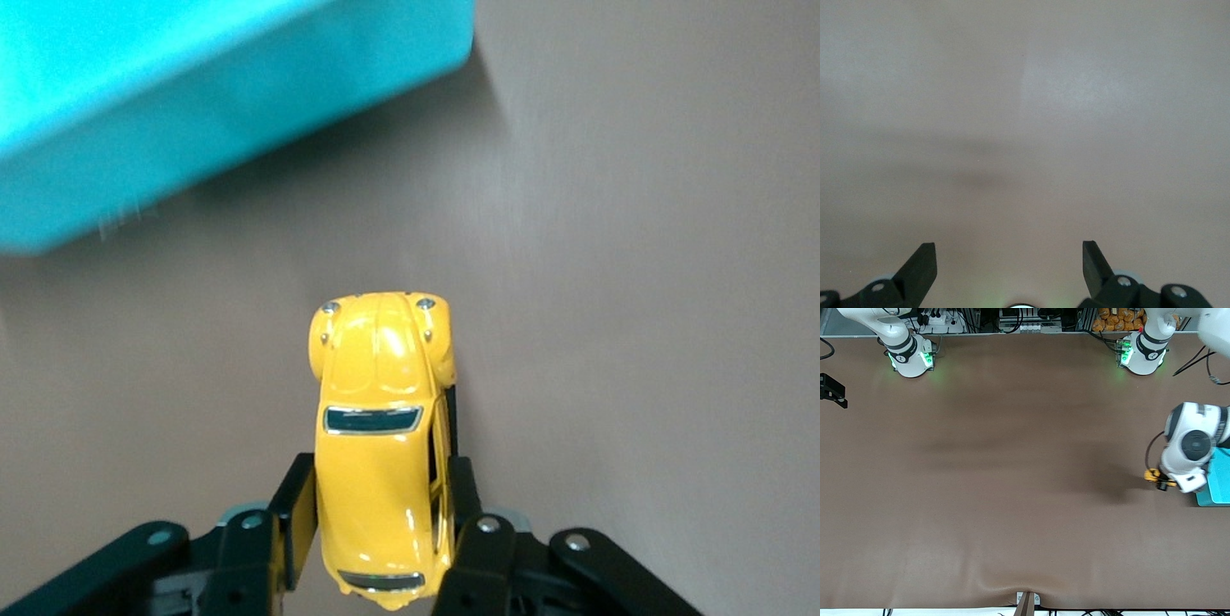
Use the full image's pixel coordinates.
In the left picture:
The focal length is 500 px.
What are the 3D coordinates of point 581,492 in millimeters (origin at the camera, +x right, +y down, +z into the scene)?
(86, 91, 253)

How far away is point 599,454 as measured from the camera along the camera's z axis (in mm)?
251

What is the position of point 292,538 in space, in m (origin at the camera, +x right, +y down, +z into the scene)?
(-0.031, 0.058, 0.127)

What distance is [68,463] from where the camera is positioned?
12.03 inches

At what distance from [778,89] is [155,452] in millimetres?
387

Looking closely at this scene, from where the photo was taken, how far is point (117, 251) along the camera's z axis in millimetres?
302

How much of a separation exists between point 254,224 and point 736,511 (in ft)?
0.96

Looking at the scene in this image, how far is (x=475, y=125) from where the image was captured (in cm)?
26.5

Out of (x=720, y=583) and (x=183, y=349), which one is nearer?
(x=720, y=583)

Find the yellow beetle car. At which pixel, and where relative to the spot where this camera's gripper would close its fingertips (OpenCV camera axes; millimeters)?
[380, 436], offset (0, -25, -15)

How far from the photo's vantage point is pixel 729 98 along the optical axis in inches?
9.57

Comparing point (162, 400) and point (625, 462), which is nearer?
point (625, 462)

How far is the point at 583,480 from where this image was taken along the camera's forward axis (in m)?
0.25

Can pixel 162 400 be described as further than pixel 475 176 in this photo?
Yes

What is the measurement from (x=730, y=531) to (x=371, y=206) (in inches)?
9.63

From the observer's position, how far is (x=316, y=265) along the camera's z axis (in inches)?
11.00

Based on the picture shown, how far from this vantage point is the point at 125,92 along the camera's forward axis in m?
0.20

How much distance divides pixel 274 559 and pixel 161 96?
0.20m
